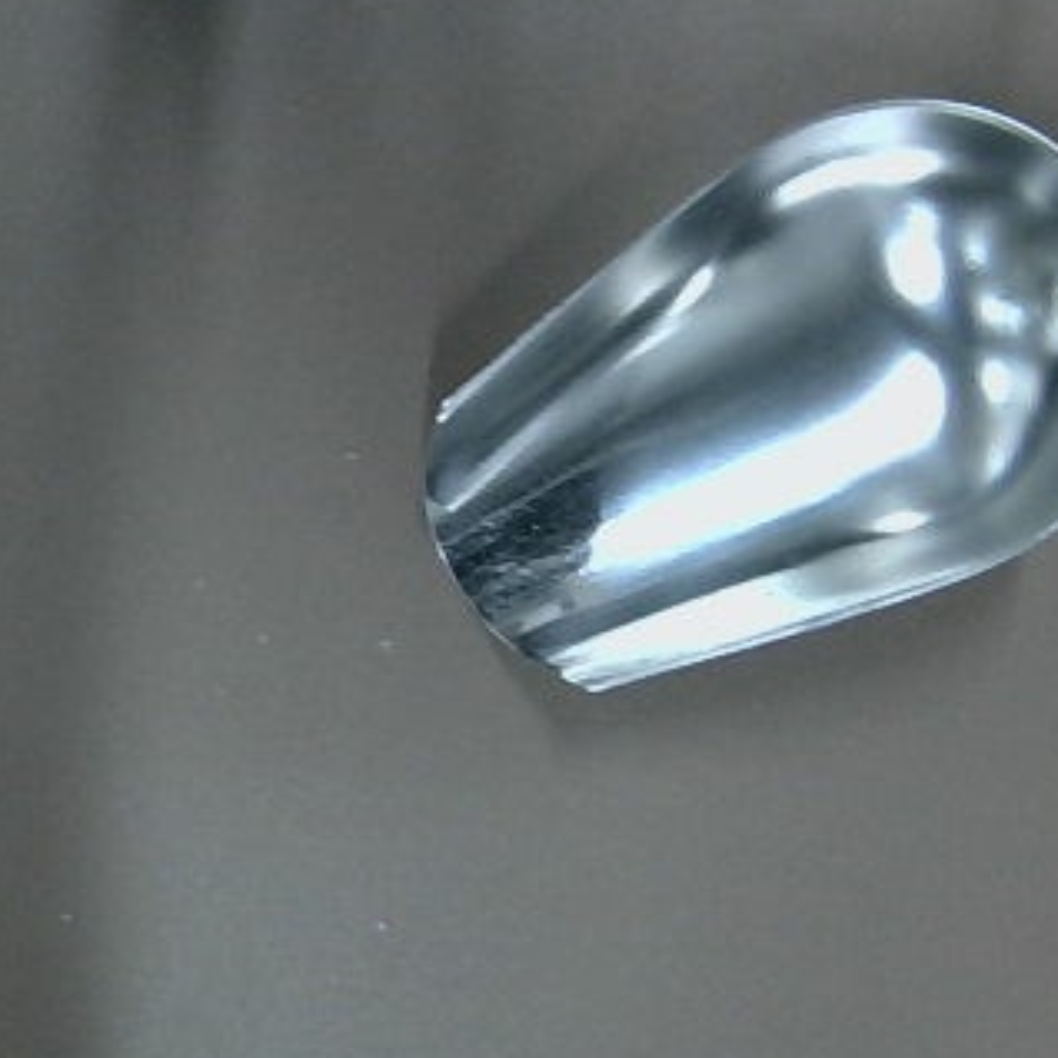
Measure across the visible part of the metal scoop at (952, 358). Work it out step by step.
Physical size: about 9.5 cm
Edge pixels: (868, 107), (1017, 552)
Size in pixels = sqrt((1017 - 868)^2 + (552 - 107)^2) = 469 px
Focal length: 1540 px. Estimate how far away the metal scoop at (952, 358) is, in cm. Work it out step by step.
Distance from the camera = focal length * physical size / size in pixels = 1540 * 9.5 / 469 = 31.2 cm
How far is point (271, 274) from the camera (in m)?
0.340
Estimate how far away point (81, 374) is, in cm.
33.8
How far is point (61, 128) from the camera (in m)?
0.337
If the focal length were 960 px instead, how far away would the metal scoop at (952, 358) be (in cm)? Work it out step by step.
Distance from the camera = focal length * physical size / size in pixels = 960 * 9.5 / 469 = 19.4 cm
